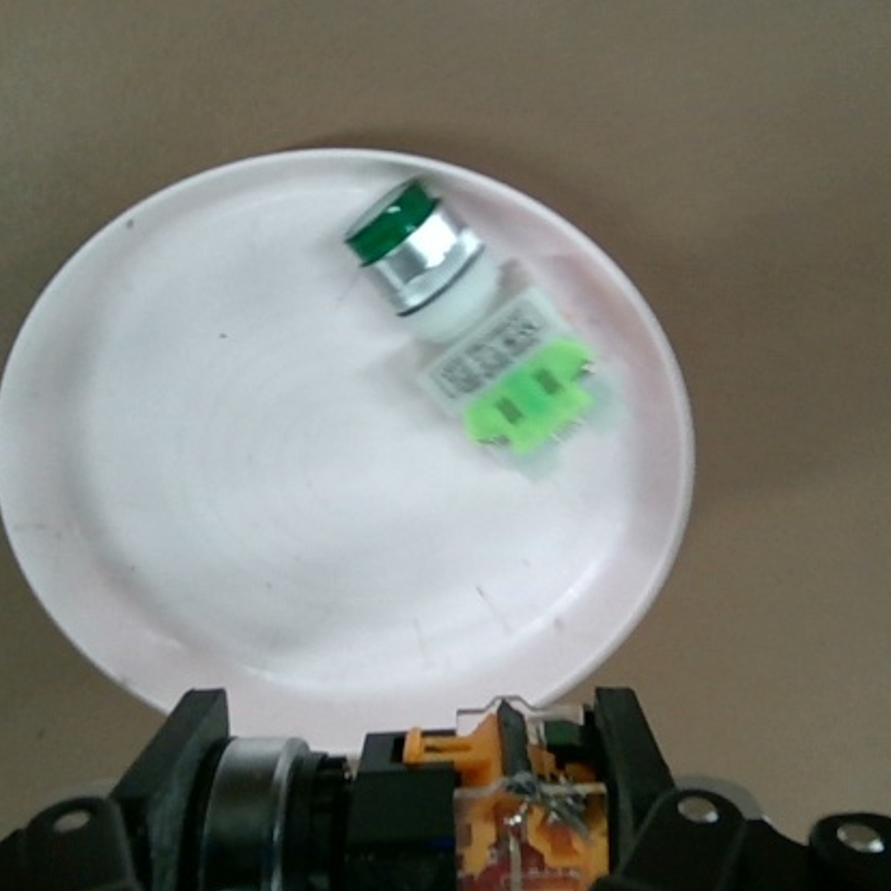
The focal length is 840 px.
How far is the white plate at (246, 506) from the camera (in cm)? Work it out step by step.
Real size ~ 18.3 cm
Opposite edges: (8, 528), (673, 360)
Size in the image = sqrt((673 - 8)**2 + (528 - 360)**2) = 686 px
Depth = focal length * real size / size in the image = 840 * 18.3 / 686 = 22.4 cm
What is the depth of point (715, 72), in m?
0.207
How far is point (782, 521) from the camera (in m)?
0.265
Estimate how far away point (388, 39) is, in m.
0.198
